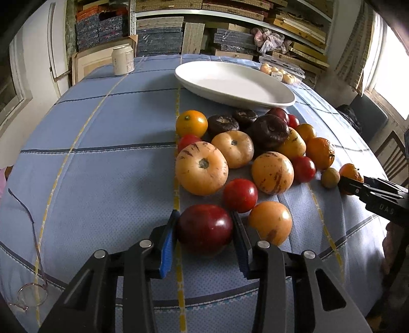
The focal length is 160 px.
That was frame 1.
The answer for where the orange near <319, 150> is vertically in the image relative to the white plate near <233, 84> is down.
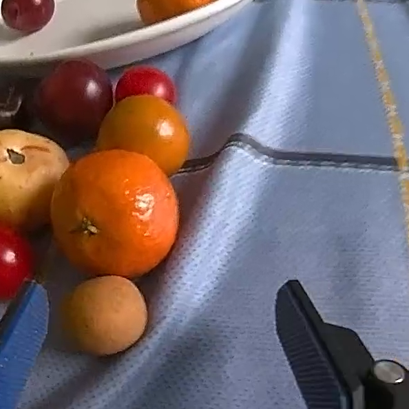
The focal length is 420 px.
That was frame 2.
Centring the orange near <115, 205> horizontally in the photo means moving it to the right.
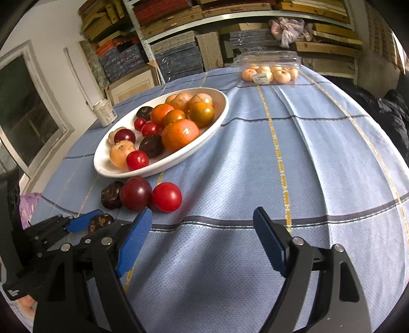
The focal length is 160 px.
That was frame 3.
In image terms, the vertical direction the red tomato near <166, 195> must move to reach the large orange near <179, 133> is up.
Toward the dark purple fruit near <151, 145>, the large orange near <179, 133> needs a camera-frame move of 0.046 m left, 0.008 m down and 0.034 m forward.
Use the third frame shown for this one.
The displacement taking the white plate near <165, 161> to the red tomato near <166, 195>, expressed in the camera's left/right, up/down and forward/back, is 0.004 m right, 0.035 m down and 0.014 m back.
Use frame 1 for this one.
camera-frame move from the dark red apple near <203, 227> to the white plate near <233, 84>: 0.066 m right, 0.238 m up and 0.226 m forward
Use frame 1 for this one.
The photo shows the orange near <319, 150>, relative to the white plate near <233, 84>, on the right.
